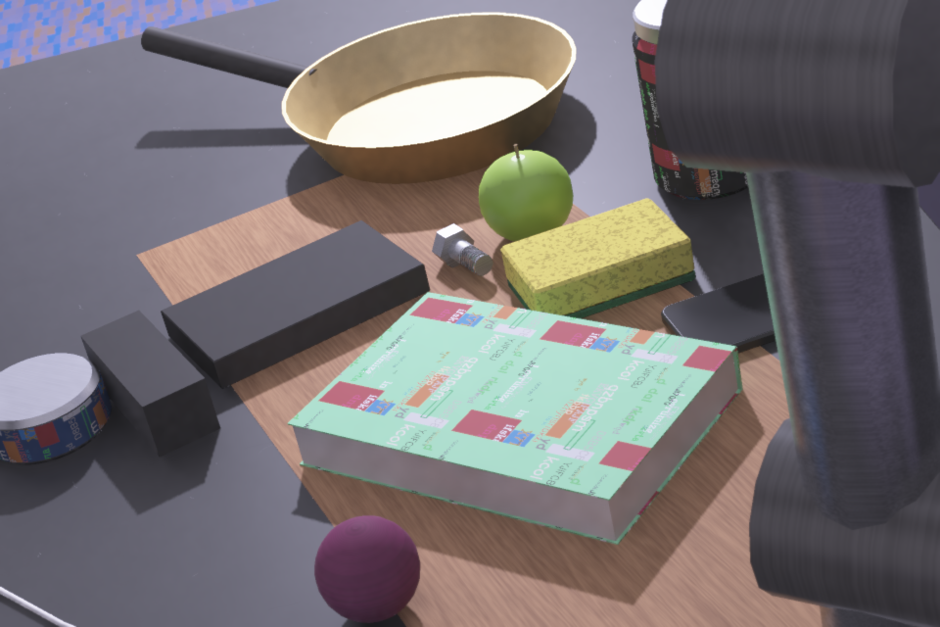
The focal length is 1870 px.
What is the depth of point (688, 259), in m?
1.231
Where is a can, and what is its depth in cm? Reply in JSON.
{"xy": [50, 408], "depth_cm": 119.4}
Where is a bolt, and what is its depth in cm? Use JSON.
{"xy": [460, 251], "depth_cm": 129.9}
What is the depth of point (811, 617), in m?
0.944
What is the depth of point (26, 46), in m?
3.670
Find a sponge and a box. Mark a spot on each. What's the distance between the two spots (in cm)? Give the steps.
Sponge: pixel (599, 262), depth ~ 122.3 cm
Box: pixel (294, 303), depth ~ 127.3 cm
Difference across the image ~ 20.6 cm
Depth difference = 127.3 - 122.3 = 5.0 cm
Distance = sqrt(difference across the image**2 + depth difference**2) = sqrt(20.6**2 + 5.0**2) = 21.2 cm
